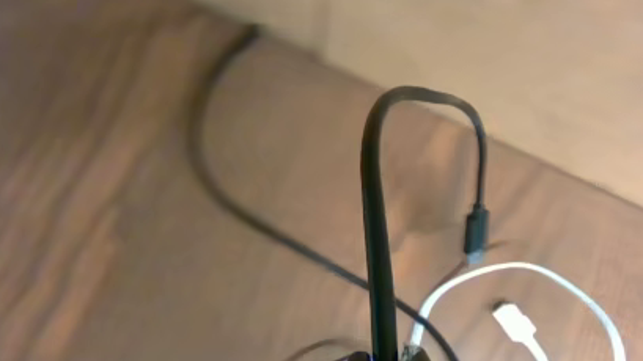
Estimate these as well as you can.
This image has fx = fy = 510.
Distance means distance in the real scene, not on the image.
spatial distance the spot at pixel column 521, row 297 to the spot at pixel column 175, row 173:
25.7 cm
the spot at pixel column 546, row 289 z-depth:
34.9 cm
depth to the spot at pixel column 629, row 261:
35.7 cm
which nearer the spot at pixel column 175, row 173 vs the spot at pixel column 349, row 8:
the spot at pixel column 349, row 8
est. distance the spot at pixel column 429, row 313 to the spot at pixel column 546, row 289:
8.8 cm
